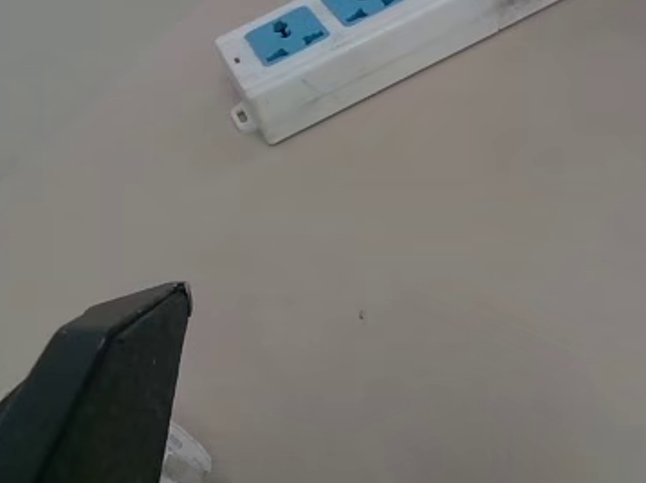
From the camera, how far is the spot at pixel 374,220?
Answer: 0.292 metres.
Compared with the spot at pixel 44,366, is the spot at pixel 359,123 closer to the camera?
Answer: No.
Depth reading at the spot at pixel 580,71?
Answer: 0.312 metres.
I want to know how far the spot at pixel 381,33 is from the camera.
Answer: 0.321 metres.
